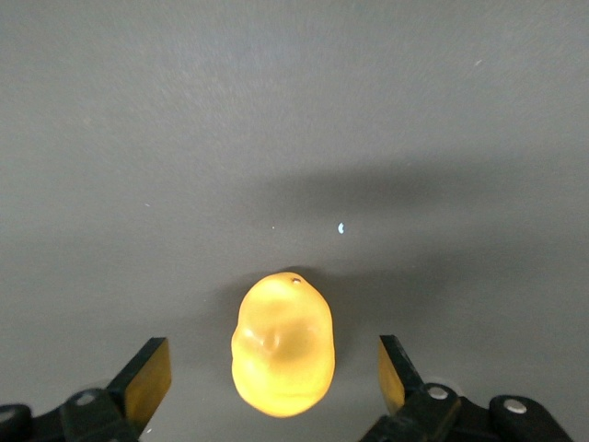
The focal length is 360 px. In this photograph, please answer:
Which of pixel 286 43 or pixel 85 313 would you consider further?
pixel 85 313

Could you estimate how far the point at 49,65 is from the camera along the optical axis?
0.691ft

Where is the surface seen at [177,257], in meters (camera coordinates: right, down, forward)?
(-0.080, 0.022, 0.238)

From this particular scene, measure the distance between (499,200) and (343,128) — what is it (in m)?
0.108

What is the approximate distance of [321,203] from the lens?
8.93 inches

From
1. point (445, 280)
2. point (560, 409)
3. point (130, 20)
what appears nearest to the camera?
point (130, 20)

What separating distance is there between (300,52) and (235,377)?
0.192 meters

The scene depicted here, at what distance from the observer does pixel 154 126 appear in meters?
0.218

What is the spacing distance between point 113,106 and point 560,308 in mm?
318

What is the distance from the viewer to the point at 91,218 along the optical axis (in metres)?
0.233

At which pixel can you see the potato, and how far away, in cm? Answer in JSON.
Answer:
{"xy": [282, 345], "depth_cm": 19.2}

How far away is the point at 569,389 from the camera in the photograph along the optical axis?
25.5 centimetres

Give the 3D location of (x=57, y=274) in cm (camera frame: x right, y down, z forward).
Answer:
(-16.5, 3.4, 24.3)

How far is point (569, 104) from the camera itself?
8.23 inches

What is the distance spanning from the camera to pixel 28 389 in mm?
266

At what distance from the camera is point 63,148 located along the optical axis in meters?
0.222

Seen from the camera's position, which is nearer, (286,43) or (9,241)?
(286,43)

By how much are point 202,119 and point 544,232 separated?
8.98 inches
